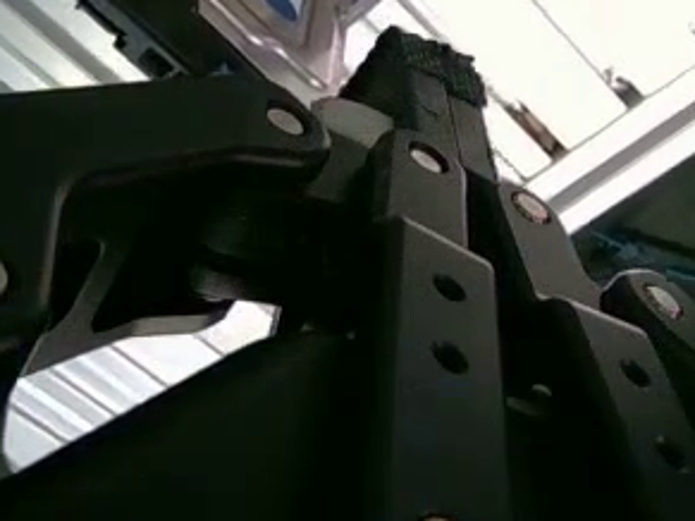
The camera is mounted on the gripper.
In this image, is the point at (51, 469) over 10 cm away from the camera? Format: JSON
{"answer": false}
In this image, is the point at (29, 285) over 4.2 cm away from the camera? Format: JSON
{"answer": true}
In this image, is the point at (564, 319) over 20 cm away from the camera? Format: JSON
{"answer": false}
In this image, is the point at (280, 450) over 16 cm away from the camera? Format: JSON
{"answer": false}
